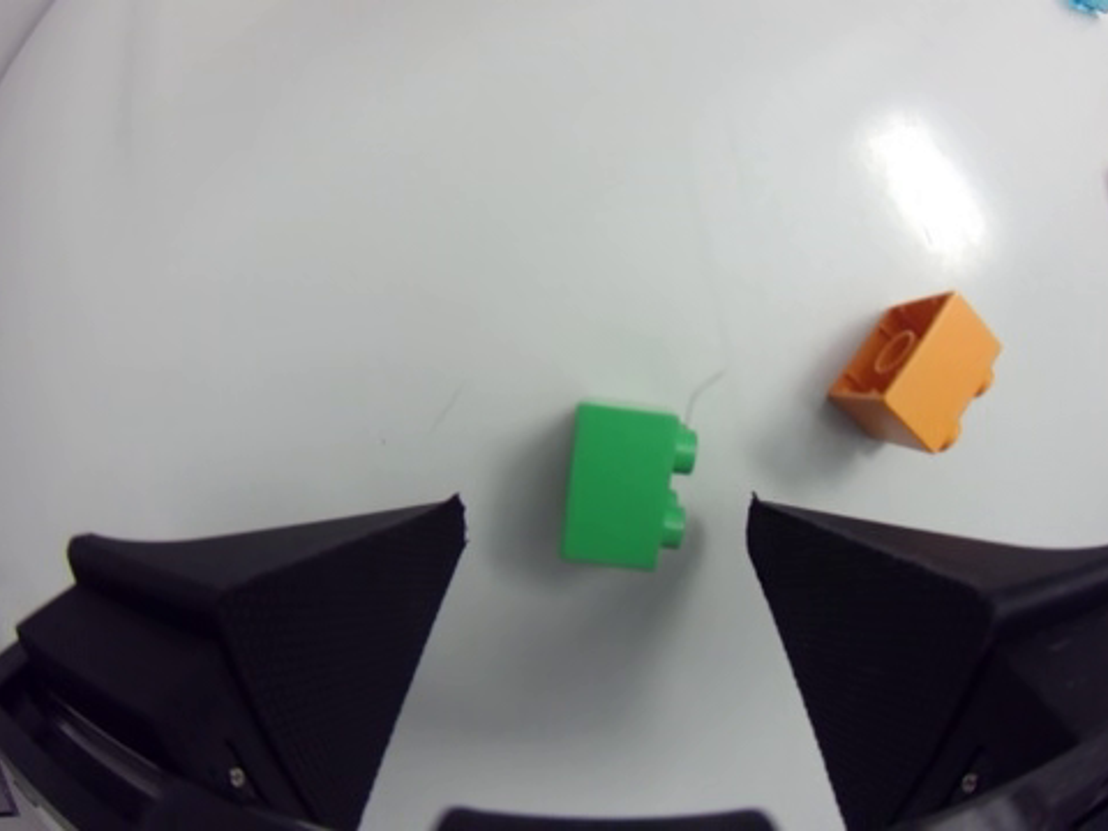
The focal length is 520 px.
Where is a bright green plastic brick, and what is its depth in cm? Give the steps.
Position in the image: (633, 442)
Edge pixels: (621, 567), (638, 408)
Apparent span = √((638 − 621)² + (567 − 408)²) = 160 px
Real span ≈ 3.1 cm
Depth = focal length × real span ÷ apparent span = 520 × 3.1 ÷ 160 = 10.1 cm
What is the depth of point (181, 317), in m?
0.136
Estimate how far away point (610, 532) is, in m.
0.097
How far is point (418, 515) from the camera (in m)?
0.094
